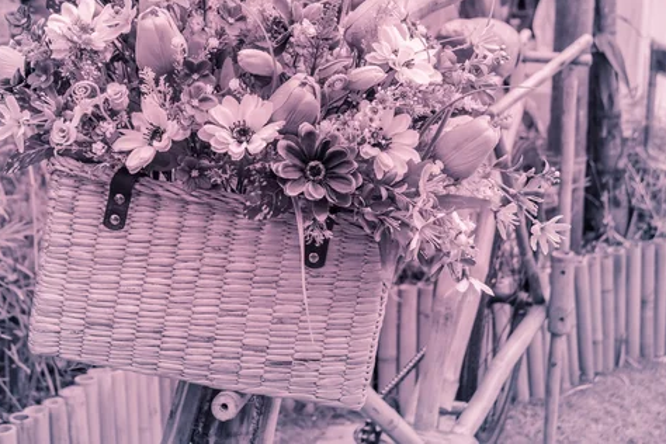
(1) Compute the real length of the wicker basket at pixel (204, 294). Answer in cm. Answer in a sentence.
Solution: I'd say 29.9 cm.
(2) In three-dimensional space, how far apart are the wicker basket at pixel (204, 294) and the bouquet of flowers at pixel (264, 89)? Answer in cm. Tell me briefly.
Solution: Straight line: 18.6 cm.
